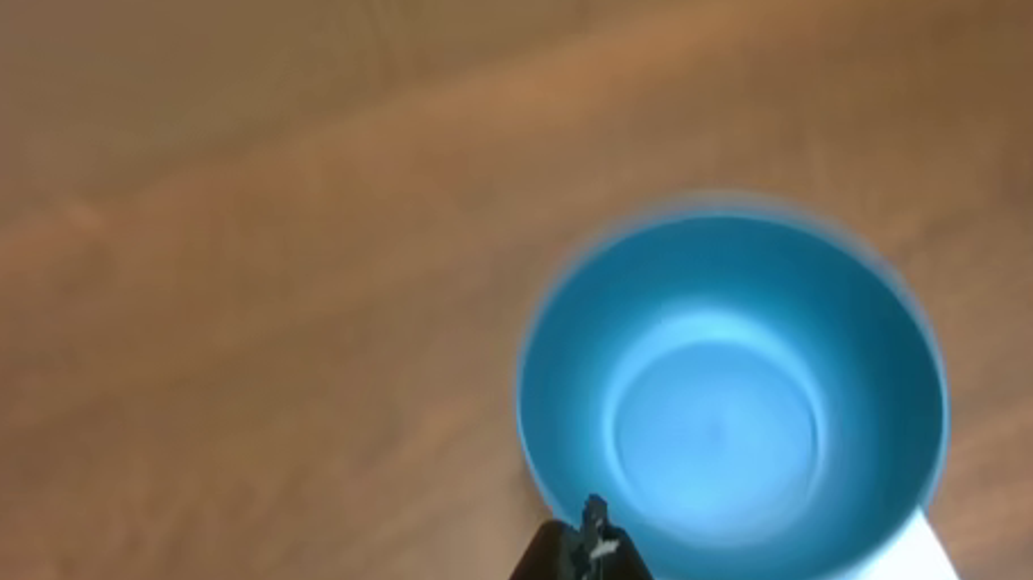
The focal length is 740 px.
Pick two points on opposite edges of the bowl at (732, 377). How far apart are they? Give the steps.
Actual span ~ 16.4 cm
Opposite edges: (562, 279), (909, 518)
Apparent span = sqrt((909 - 562)**2 + (518 - 279)**2) = 421 px
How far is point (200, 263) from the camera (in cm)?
46.6
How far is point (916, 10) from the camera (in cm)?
52.8
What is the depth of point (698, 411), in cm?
35.4
